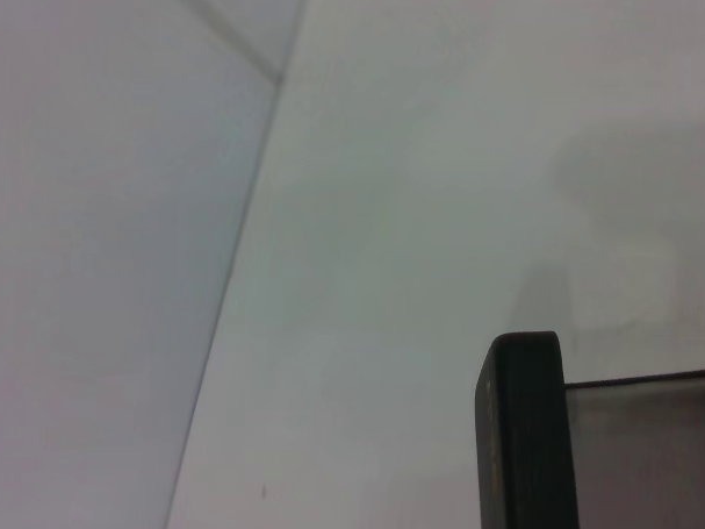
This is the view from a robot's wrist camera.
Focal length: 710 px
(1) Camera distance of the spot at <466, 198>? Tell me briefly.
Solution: It's roughly 40 cm from the lens.
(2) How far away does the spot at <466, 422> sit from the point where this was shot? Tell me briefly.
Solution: Maybe 35 cm.
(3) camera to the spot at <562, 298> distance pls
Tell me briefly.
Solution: The depth is 34 cm.
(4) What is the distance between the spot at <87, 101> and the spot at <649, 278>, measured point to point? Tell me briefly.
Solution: About 31 cm.
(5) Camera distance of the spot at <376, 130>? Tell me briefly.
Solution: 46 cm.
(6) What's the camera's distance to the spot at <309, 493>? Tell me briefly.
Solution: The spot at <309, 493> sits about 39 cm away.
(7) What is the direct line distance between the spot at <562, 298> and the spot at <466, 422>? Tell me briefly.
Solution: Somewhere around 8 cm.
